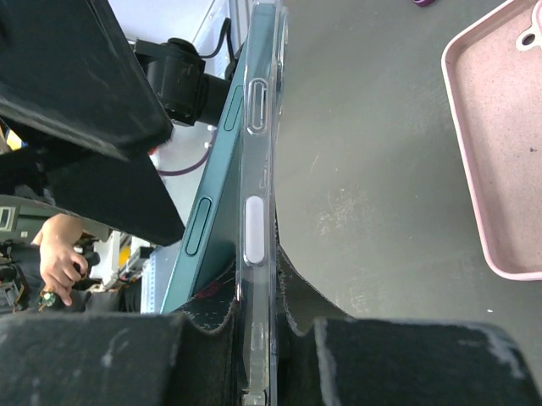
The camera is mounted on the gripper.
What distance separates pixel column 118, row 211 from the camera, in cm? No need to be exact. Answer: 16 cm
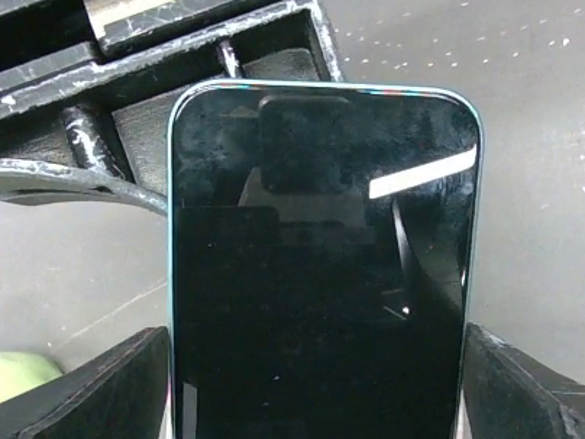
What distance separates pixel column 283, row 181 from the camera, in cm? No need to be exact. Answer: 12 cm
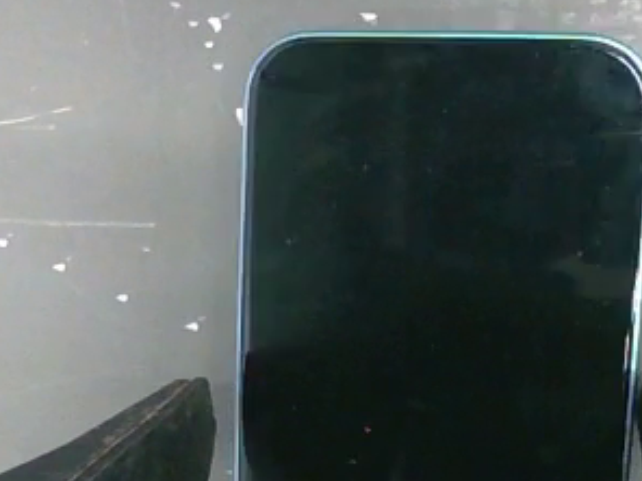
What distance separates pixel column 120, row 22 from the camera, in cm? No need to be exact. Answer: 17 cm
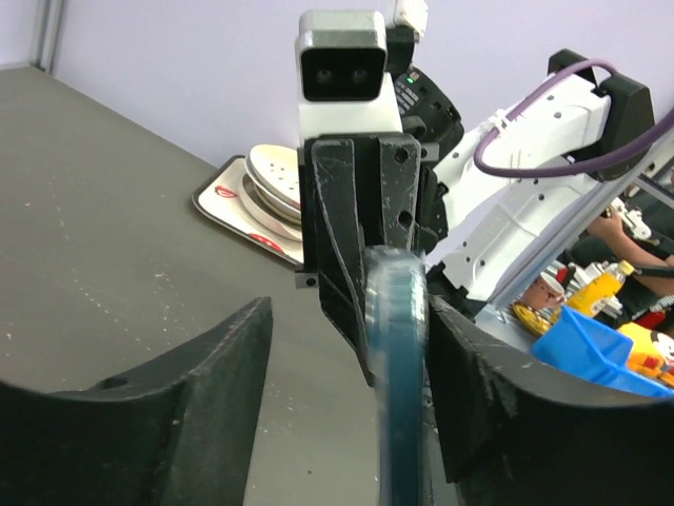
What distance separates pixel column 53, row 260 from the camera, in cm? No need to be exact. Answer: 42 cm
